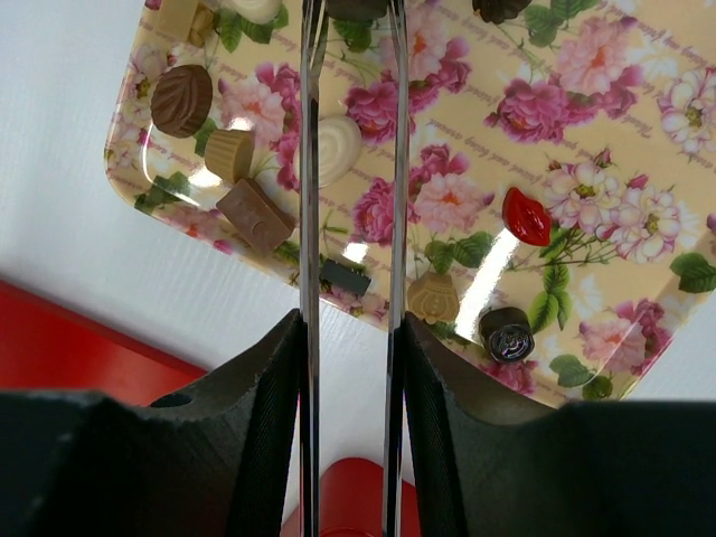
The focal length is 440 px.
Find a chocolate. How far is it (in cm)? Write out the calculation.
Position in the image: (182, 95)
Edge pixels: (181, 66), (181, 137)
Apparent size = 137 − 66 = 71 px
True size ≈ 3.2 cm
Distance = focal length × true size ÷ apparent size = 440 × 3.2 ÷ 71 = 19.8 cm
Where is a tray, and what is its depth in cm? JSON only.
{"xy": [577, 103], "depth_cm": 20.1}
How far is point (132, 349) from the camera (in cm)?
25.4
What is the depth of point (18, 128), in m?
0.230
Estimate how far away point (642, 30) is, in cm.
19.1
